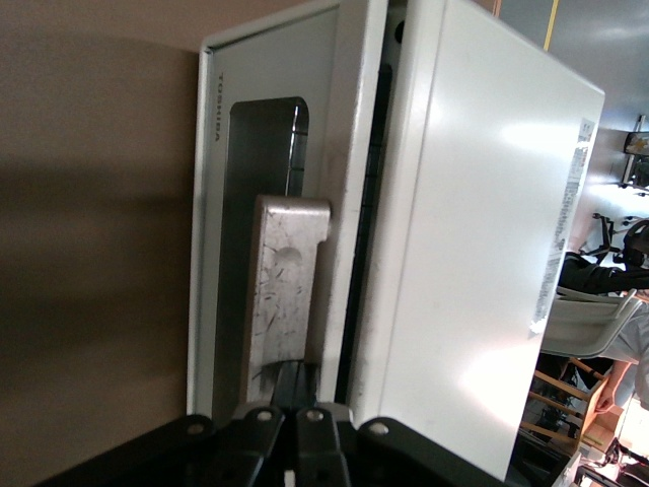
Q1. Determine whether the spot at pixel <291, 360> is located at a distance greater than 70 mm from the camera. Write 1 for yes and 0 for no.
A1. 1

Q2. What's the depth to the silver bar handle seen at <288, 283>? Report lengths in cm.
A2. About 14.0 cm from the camera.

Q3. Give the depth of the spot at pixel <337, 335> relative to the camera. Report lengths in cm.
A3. 15.1 cm from the camera.

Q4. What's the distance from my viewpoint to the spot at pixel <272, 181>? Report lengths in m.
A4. I'd say 0.190 m.

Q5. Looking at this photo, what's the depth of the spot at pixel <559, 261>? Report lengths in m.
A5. It's roughly 0.274 m from the lens.

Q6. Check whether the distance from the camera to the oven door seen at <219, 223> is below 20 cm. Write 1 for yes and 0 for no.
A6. 0

